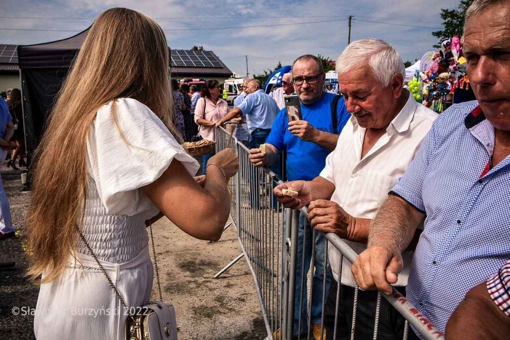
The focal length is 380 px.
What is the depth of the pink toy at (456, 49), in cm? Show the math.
Opposite edges: (456, 35), (456, 60)
Real span ≈ 35.8 cm
Span in pixels = 60 - 35 = 25 px
Depth = focal length · real span / span in pixels = 380 · 35.8 / 25 = 544.2 cm
